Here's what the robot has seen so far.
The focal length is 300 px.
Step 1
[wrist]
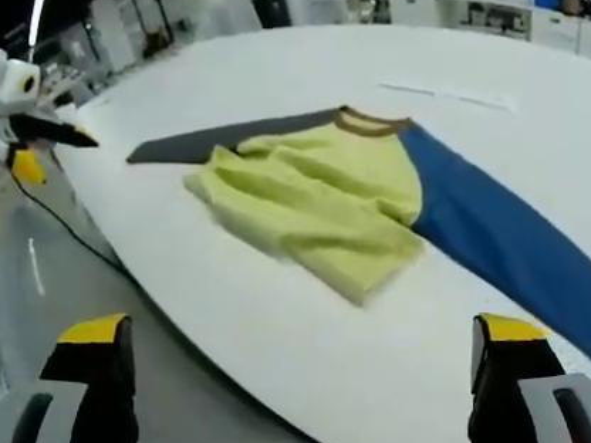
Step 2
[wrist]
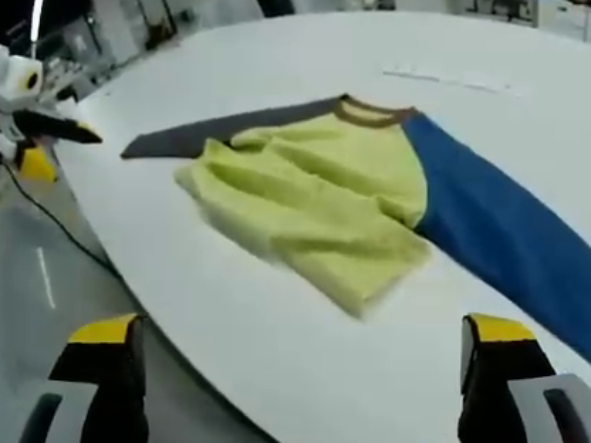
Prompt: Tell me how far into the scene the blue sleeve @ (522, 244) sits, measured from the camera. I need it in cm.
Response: 22.5 cm

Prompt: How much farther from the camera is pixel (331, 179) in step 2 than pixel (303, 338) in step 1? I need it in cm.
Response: 9.1 cm

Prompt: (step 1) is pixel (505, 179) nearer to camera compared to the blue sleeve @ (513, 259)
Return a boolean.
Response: False

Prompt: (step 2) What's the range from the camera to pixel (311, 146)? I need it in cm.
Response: 38.3 cm

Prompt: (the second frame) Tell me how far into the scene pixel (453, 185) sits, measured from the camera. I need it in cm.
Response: 29.5 cm

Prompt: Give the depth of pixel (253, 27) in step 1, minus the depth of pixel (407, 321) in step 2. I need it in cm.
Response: 253.6 cm

